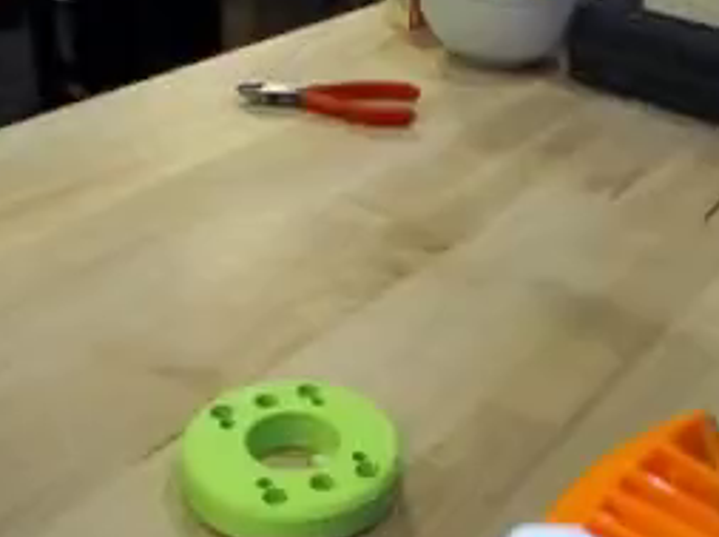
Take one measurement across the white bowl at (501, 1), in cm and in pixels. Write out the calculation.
True span ≈ 12.3 cm
Opposite edges: (422, 0), (572, 9)
Apparent span = sqrt((572 - 422)^2 + (9 - 0)^2) = 150 px
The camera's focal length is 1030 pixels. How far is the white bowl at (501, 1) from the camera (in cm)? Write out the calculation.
Depth = focal length * true span / apparent span = 1030 * 12.3 / 150 = 84.5 cm
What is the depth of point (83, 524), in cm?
39.9
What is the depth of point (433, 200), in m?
0.655
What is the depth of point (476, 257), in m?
0.599
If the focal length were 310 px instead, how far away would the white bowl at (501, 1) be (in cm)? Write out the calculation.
Depth = focal length * true span / apparent span = 310 * 12.3 / 150 = 25.4 cm
